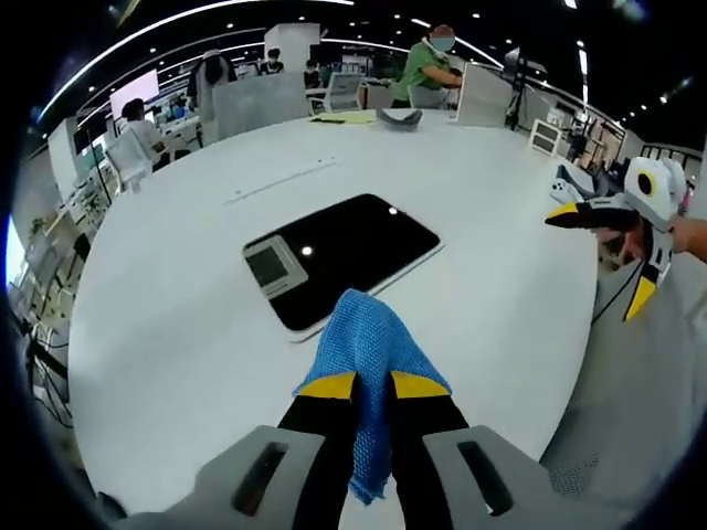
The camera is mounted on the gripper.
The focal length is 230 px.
[INFO] relative depth the white partition @ (261,105) wrt the point at (175,255): 542 millimeters.
[INFO] camera range to the blue cleaning cloth @ (365,353): 117 millimeters.
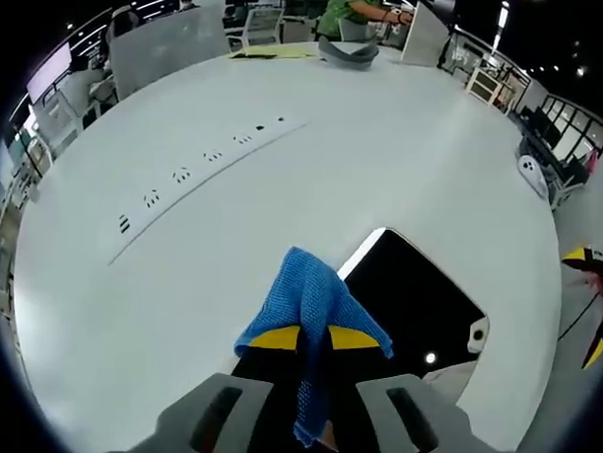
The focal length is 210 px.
[INFO] camera range to the white round table @ (425,160): 241 millimeters.
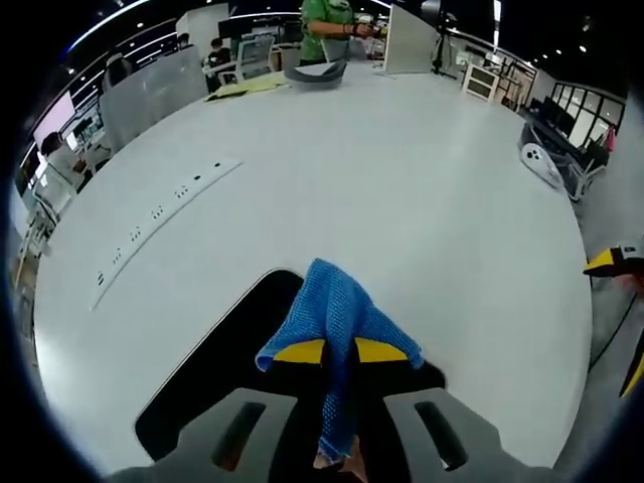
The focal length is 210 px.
[INFO] camera range to the blue cleaning cloth @ (336,317): 114 millimeters.
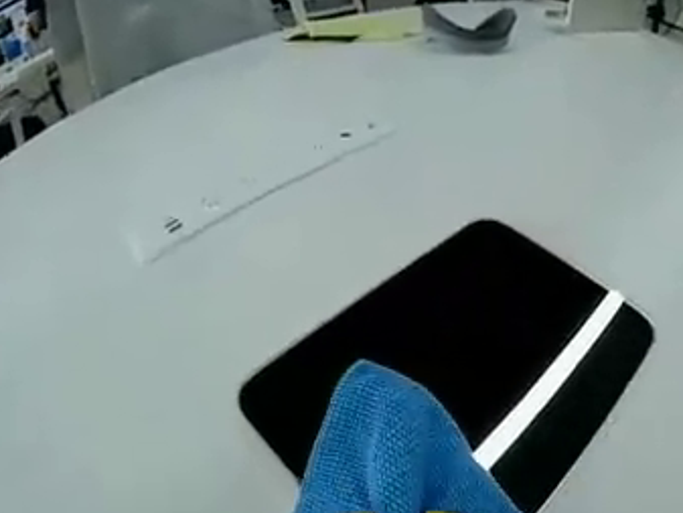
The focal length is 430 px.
[INFO] camera range to the point at (169,55): 854 millimeters.
